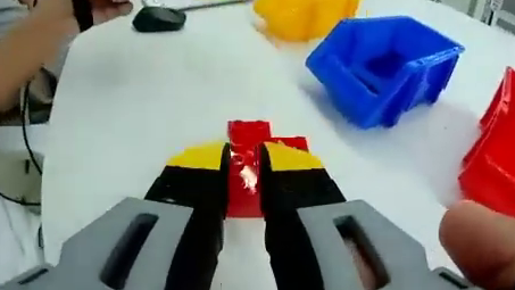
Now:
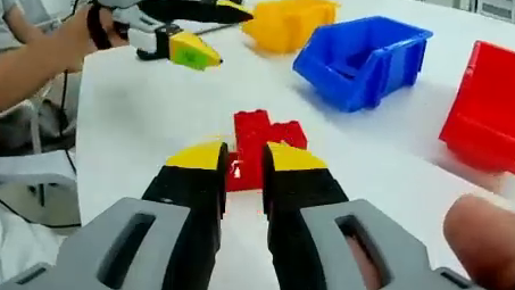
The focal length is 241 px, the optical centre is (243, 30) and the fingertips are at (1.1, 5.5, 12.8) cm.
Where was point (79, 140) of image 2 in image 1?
[53, 118]
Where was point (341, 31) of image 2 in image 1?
[366, 28]
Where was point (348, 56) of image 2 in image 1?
[368, 58]
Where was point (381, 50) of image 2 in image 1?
[414, 63]
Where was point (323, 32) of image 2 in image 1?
[347, 27]
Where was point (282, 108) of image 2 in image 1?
[288, 117]
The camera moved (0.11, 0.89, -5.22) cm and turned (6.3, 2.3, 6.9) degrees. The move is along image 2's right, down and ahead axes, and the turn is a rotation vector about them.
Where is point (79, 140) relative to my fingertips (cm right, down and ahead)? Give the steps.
Same point in image 1: (53, 118)
Lens distortion: too large to triangulate
Depth ~ 21.2 cm
Right of the camera ~ -19.4 cm
Down from the camera ~ 13.0 cm
Offset = (right, down, depth) - fingertips = (-19.4, 13.0, 21.2) - (1.1, 5.5, 12.8) = (-20.5, 7.5, 8.4) cm
Is that point where the fingertips would close? no
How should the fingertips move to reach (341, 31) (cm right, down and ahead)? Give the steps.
Same point in image 1: (366, 28)
Lens distortion: too large to triangulate
Depth ~ 32.6 cm
Right of the camera ~ 14.1 cm
Down from the camera ~ 0.1 cm
Offset = (right, down, depth) - fingertips = (14.1, 0.1, 32.6) - (1.1, 5.5, 12.8) = (13.0, -5.4, 19.8) cm
Is that point where the fingertips would close? no
